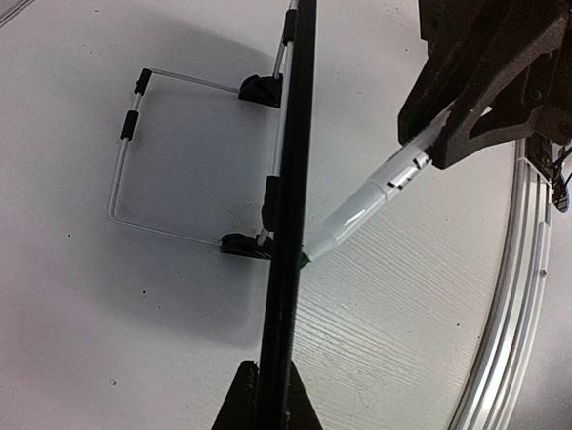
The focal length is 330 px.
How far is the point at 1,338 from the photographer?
198mm

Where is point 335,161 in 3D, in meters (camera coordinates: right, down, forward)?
(0.051, -0.054, 0.337)

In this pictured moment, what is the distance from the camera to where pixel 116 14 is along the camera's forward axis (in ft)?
1.018

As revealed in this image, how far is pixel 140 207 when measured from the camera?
0.267 meters

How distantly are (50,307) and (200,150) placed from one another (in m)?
0.195

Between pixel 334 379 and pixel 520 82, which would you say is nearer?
pixel 520 82

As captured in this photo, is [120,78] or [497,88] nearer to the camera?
[497,88]

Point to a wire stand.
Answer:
(123,169)

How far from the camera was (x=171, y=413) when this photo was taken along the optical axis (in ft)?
0.752

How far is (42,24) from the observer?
10.96 inches

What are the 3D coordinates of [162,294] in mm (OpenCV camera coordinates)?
(-100, 66, 254)

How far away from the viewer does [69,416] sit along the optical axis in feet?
0.658

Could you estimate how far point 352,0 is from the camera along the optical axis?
1.424ft

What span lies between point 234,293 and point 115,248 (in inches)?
4.24

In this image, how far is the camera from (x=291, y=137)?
0.240ft

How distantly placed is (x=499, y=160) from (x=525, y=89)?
0.390 meters

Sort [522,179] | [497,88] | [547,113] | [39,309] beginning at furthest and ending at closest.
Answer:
[522,179] > [39,309] > [547,113] > [497,88]

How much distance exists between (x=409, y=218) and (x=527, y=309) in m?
0.230
